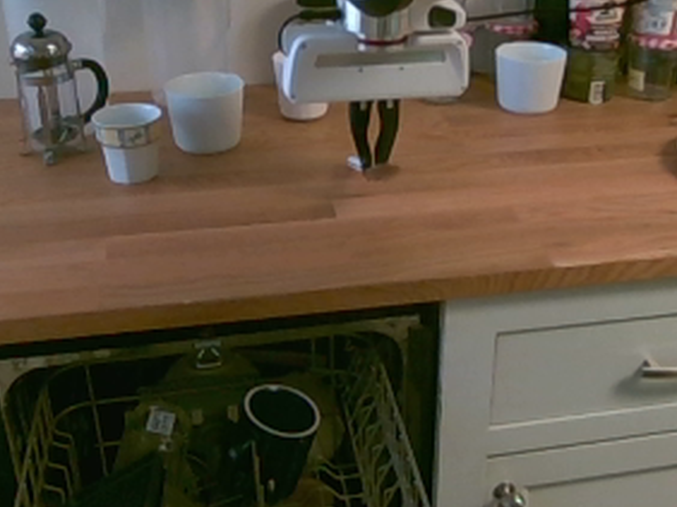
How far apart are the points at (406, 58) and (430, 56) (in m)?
0.026
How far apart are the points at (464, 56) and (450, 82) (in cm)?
3.4
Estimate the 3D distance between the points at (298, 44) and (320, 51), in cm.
2.4
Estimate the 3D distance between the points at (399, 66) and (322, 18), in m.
0.097
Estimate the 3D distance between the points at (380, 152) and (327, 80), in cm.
11.0
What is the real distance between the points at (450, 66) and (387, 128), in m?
0.096
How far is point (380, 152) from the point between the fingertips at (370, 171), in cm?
3.2
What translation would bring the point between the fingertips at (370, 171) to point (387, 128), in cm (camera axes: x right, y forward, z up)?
1.8, -3.3, 4.7
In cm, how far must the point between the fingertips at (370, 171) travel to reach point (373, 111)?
7.9
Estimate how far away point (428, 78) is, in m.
1.037
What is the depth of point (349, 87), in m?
1.022
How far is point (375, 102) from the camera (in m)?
1.062
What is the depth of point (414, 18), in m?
0.981
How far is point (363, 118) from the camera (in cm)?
105.0
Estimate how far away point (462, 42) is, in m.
1.020
